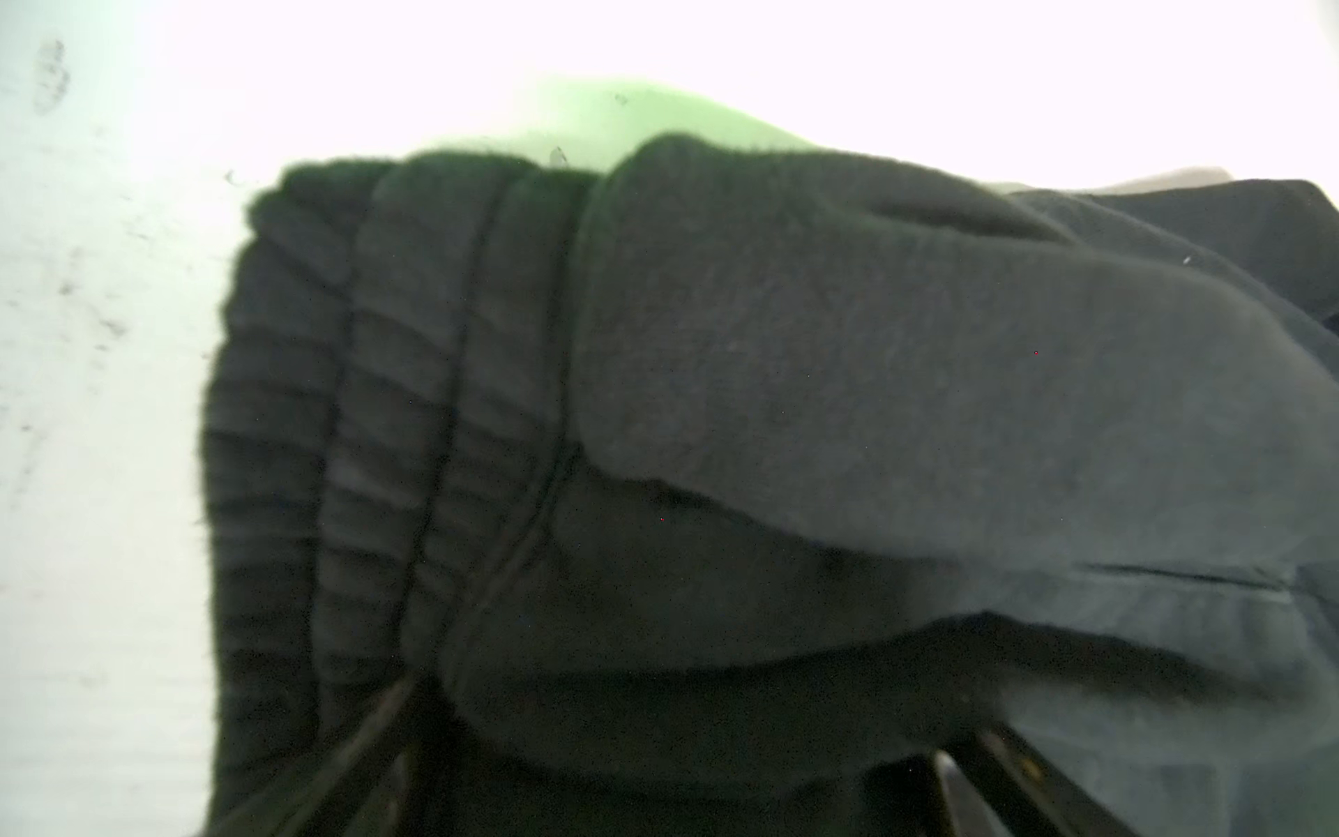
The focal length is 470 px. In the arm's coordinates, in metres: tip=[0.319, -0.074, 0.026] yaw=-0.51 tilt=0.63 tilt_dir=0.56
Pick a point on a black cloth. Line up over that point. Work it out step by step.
Black cloth: at (555, 469)
Going straight down, the gripper lands at: (633, 640)
Error right in the image ≈ -0.021 m
Error up in the image ≈ 0.040 m
Image right, in the arm's axes = (cos(yaw), sin(yaw)) = (cos(-0.51), sin(-0.51)) = (0.873, -0.488)
Image up, in the arm's axes = (-sin(yaw), cos(yaw)) = (0.488, 0.873)
Move = error right × image right + error up × image up = -0.021 × (0.873, -0.488) + 0.040 × (0.488, 0.873) = (0.001, 0.045) m
New position = tip + move = (0.319, -0.074) + (0.001, 0.045) = (0.320, -0.029) m
Length of the move = √(0.001² + 0.045²) = 0.045 m
Lined up already (within 0.02 m)? 0.045 ≥ 0.02, so no
